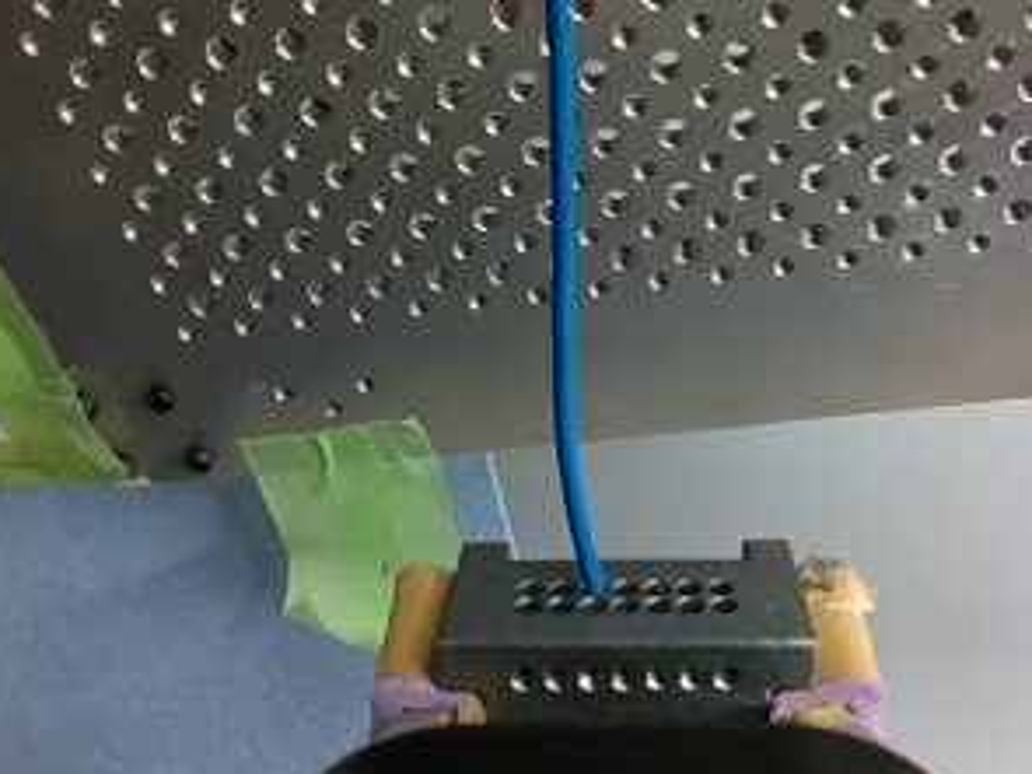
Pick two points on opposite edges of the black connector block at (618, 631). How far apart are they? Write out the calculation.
Real span ≈ 3.9 cm
Edges: (438, 634), (809, 629)
Span in the image = √((809 - 438)² + (634 - 629)²) = 371 px
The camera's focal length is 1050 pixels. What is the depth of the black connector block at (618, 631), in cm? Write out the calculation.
Distance from the camera = focal length × real span / span in the image = 1050 × 3.9 / 371 = 11.0 cm
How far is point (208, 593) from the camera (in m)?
0.466
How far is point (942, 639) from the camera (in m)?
0.496
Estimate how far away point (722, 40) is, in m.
0.285
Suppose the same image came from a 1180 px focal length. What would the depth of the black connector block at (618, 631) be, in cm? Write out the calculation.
Distance from the camera = focal length × real span / span in the image = 1180 × 3.9 / 371 = 12.4 cm
